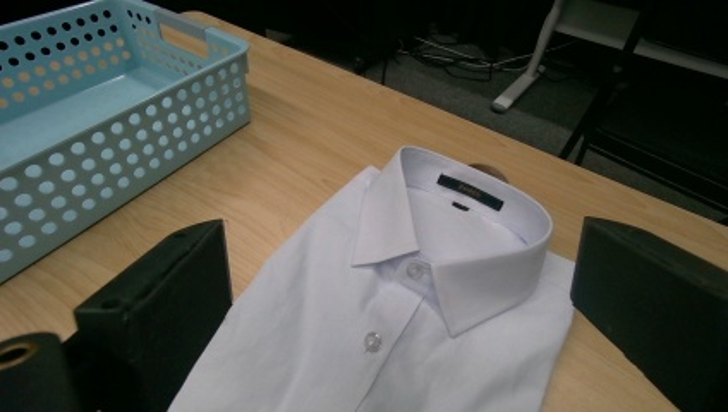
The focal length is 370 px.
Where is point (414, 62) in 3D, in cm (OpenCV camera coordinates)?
(26.3, -73.5, 191.1)

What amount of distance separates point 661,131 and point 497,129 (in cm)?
71.5

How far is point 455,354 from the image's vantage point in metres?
0.238

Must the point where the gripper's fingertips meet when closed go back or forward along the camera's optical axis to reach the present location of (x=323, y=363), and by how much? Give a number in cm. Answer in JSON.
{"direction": "forward", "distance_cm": 11.1}

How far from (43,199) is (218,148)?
15.2cm

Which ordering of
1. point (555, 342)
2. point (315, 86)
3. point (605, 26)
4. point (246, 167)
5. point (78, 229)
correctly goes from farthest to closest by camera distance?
point (605, 26) → point (315, 86) → point (246, 167) → point (78, 229) → point (555, 342)

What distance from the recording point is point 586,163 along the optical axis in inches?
56.68

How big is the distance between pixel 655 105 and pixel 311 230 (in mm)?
1075

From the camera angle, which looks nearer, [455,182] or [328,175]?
[455,182]

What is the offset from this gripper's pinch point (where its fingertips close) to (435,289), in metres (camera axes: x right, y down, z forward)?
(0.039, 0.049, 0.136)

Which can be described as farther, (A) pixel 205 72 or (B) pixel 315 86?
(B) pixel 315 86

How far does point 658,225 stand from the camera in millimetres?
343

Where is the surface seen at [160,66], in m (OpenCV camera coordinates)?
(-0.245, -0.169, 0.449)

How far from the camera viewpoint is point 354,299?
249 millimetres

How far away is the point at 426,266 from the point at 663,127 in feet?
3.154

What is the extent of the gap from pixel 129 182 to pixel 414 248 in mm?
246

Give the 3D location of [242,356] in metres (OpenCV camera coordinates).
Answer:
(-0.073, 0.092, 0.226)

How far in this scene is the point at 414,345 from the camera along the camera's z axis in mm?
238

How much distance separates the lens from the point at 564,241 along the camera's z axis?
32.4cm

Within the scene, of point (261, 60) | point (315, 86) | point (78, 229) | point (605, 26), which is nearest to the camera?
point (78, 229)

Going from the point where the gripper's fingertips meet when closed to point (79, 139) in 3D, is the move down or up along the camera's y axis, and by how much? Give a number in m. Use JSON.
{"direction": "up", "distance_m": 0.053}

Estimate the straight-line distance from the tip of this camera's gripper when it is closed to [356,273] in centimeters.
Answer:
15.7

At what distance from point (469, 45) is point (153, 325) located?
91.32 inches

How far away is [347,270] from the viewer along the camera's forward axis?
0.265 meters

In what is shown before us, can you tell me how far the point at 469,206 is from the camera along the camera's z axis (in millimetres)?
325

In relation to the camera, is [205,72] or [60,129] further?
[60,129]

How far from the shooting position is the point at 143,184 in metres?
0.327
